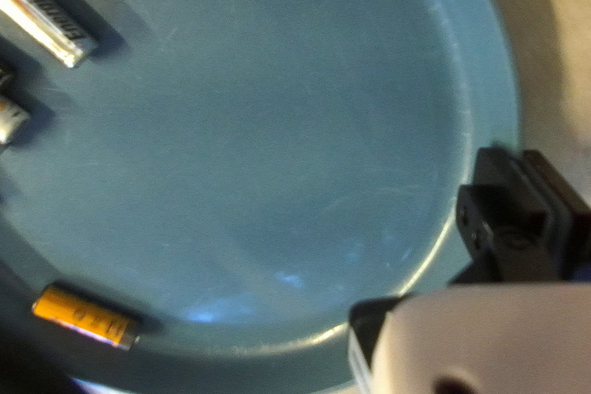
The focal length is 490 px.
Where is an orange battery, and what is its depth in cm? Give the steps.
Pixel: (85, 316)
Endpoints: (38, 298), (134, 336)
Size in pixels = √((134 - 38)² + (336 - 298)²) = 103 px
Actual size ≈ 4.7 cm
Depth = focal length · actual size / size in pixels = 490 · 4.7 / 103 = 22.4 cm
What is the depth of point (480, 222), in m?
0.132
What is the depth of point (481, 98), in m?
0.162
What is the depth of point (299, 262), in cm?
20.6
